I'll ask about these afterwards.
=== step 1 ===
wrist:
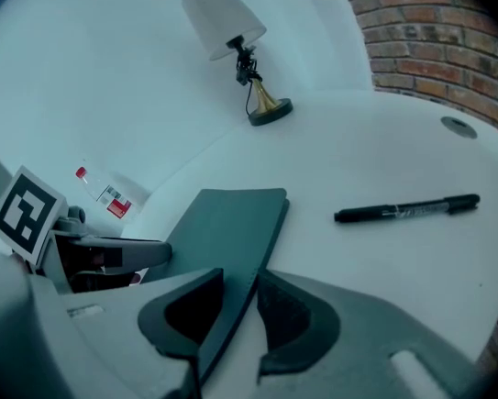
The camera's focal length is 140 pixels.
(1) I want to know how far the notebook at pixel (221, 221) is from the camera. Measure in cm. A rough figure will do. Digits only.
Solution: 15
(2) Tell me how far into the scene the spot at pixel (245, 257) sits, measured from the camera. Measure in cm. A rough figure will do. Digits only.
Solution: 12
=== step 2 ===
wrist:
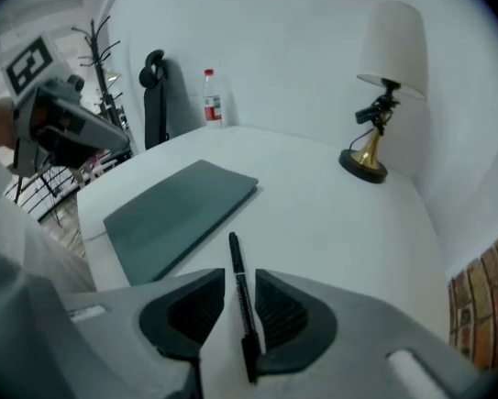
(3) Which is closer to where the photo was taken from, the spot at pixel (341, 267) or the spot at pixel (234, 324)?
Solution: spot at pixel (234, 324)
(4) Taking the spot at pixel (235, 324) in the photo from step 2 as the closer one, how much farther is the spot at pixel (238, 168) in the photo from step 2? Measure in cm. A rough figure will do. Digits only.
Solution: 19
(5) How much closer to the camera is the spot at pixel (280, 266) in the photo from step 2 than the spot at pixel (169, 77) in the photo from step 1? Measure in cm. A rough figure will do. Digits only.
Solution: 14
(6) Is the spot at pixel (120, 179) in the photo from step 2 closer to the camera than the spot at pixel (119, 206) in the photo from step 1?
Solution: Yes.
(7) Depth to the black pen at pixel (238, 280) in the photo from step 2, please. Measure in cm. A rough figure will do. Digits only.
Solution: 13
